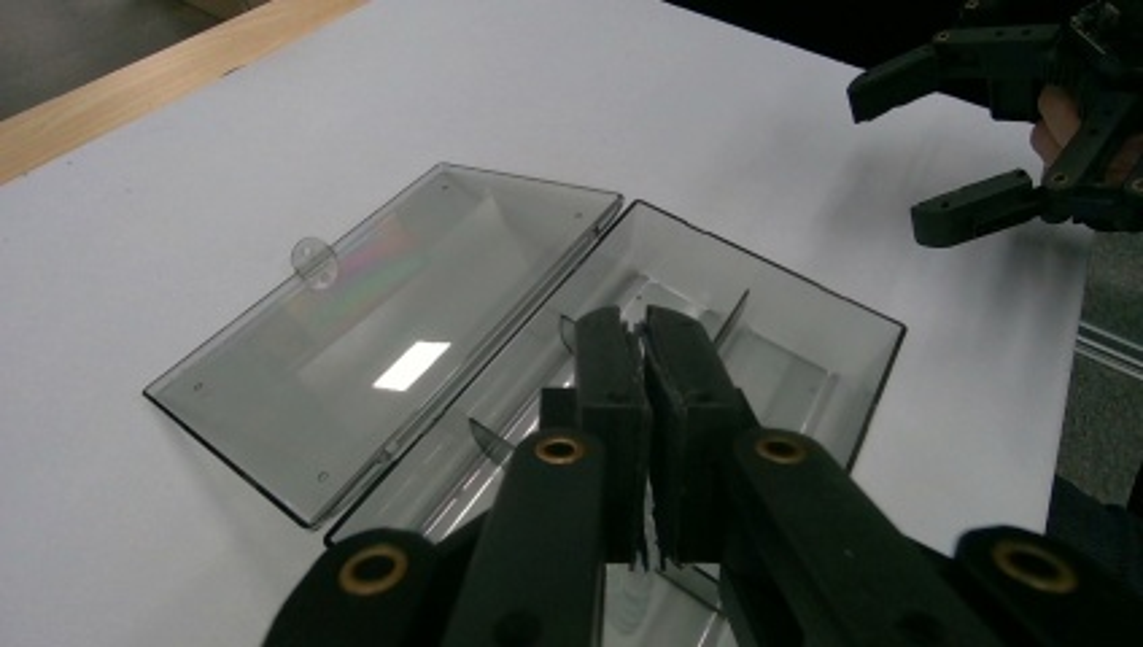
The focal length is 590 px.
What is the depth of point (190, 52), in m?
0.42
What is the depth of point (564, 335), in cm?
25.5
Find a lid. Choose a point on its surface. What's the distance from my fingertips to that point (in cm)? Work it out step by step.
Where the fingertips would meet: at (621, 362), depth ~ 11.4 cm
Lid: at (322, 381), depth ~ 24.8 cm
Ahead = object depth - fingertip depth = 24.8 - 11.4 = 13.4 cm
Right of the fingertips ~ -11.6 cm
Down from the fingertips ~ 1.7 cm
Straight-line distance = sqrt(ahead**2 + right**2 + down**2) = sqrt(13.4**2 + (-11.6)**2 + 1.7**2) = 17.8 cm
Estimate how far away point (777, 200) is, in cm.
33.0
